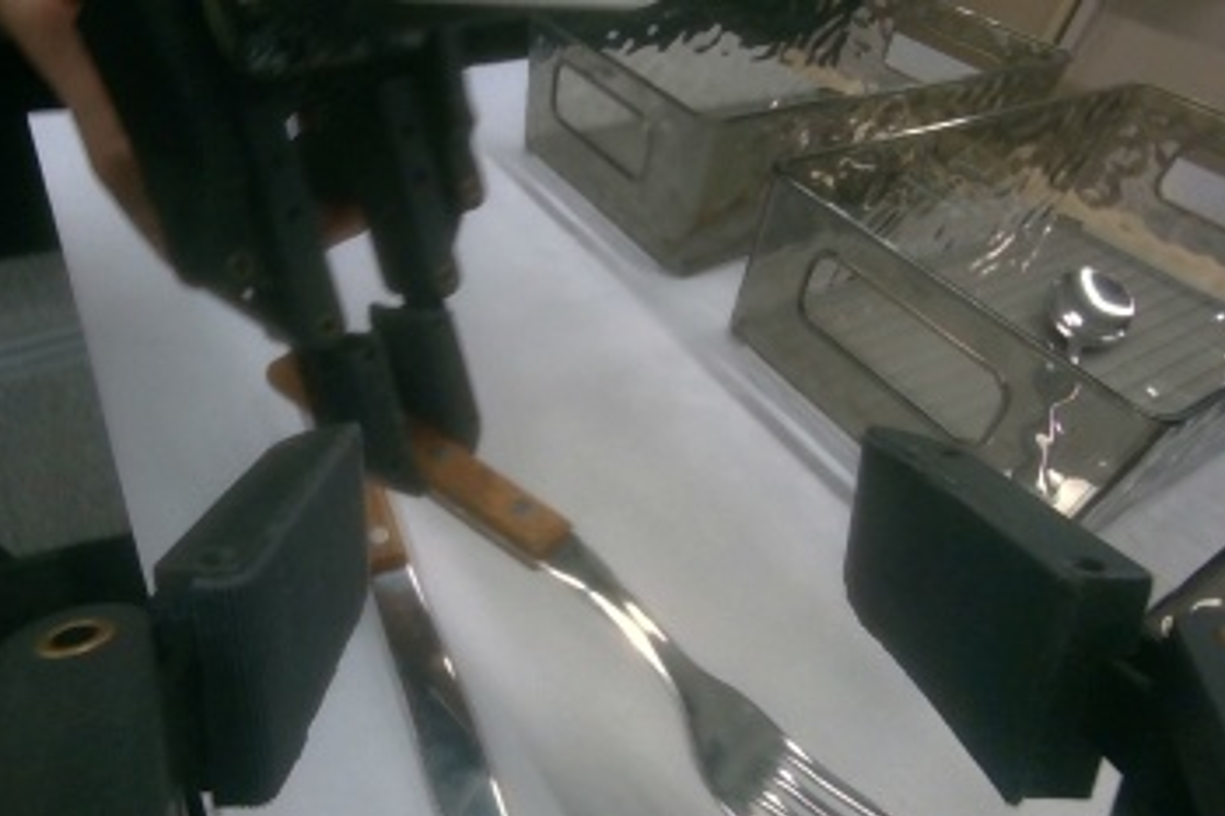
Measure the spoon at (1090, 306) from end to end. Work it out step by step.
Physical span ≈ 3.8 cm
Opposite edges: (1072, 270), (1109, 345)
Span in pixels = sqrt((1109 - 1072)^2 + (345 - 270)^2) = 84 px
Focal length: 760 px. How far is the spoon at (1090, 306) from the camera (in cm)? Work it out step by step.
Distance = focal length * physical span / span in pixels = 760 * 3.8 / 84 = 34.4 cm
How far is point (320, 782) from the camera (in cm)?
18.8
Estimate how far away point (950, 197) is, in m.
0.362
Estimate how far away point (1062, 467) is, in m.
0.221
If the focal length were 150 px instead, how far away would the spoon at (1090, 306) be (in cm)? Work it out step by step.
Distance = focal length * physical span / span in pixels = 150 * 3.8 / 84 = 6.8 cm
